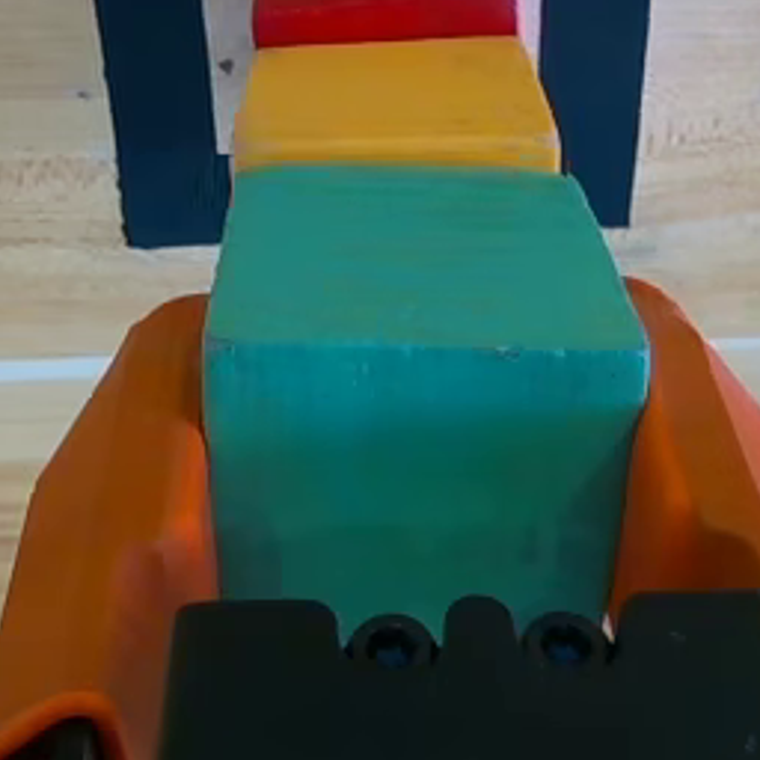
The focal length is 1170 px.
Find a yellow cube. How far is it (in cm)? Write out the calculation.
Position in the image: (443, 99)
Endpoints: (244, 103), (544, 103)
Size in pixels = 544 - 244 = 300 px
True size ≈ 3.8 cm
Distance from the camera = focal length × true size / size in pixels = 1170 × 3.8 / 300 = 14.8 cm
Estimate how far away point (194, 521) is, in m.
0.105
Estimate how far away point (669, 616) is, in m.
0.079
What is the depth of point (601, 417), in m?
0.110
